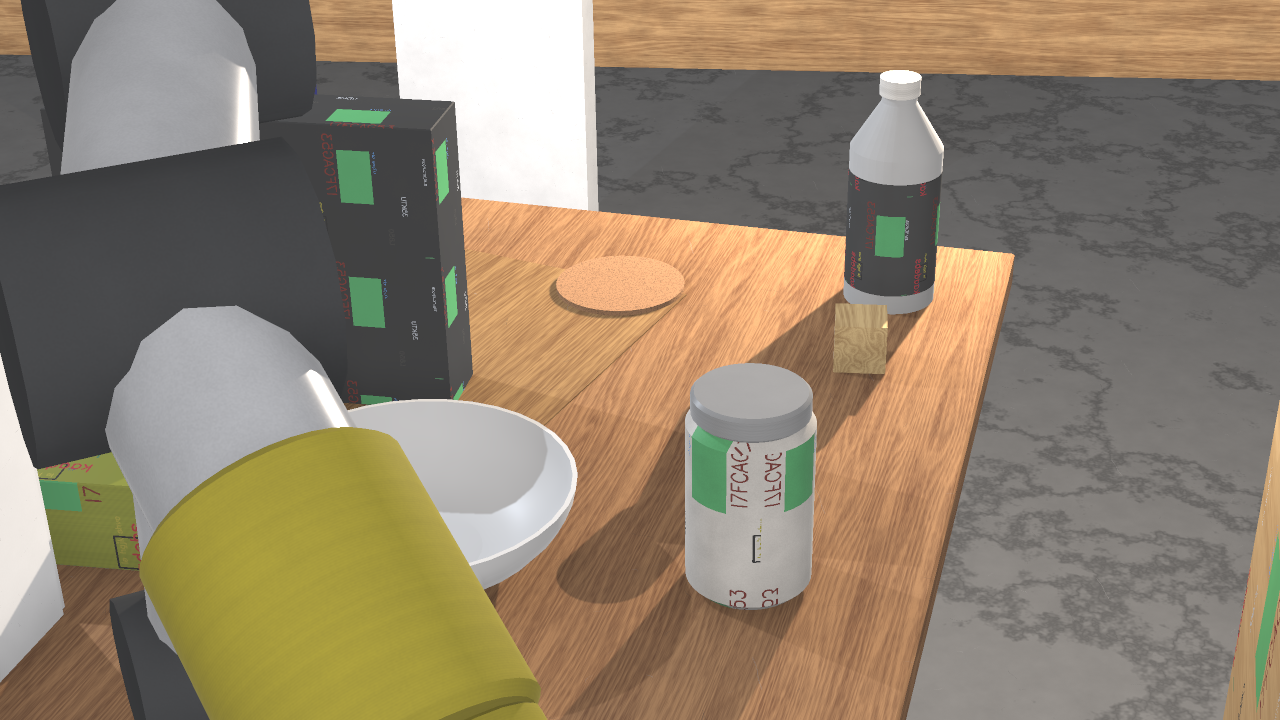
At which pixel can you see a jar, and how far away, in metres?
(749,485), 0.967 metres

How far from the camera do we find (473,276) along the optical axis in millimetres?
1413

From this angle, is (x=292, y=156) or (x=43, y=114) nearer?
(x=292, y=156)

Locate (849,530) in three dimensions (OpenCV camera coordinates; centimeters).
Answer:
(12.9, 10.5, 108.5)

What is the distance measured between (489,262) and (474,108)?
131.4cm

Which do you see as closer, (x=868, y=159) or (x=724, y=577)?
(x=724, y=577)

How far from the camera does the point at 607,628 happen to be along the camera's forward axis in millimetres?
1000

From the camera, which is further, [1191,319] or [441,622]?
[1191,319]

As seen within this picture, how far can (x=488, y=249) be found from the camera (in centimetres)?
146.2

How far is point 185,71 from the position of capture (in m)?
0.522

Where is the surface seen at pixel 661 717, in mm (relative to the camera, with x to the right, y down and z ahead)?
(11, 188, 931)

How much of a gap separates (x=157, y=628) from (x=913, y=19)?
3550mm

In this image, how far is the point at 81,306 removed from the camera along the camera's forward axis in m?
0.436

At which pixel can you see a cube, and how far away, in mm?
(860, 338), 1250 mm

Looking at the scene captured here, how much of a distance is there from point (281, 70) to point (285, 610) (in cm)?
23.9

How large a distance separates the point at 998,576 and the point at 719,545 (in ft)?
4.738

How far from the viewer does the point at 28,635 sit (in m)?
0.987

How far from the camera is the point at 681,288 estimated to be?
1379 millimetres

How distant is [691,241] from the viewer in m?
1.470
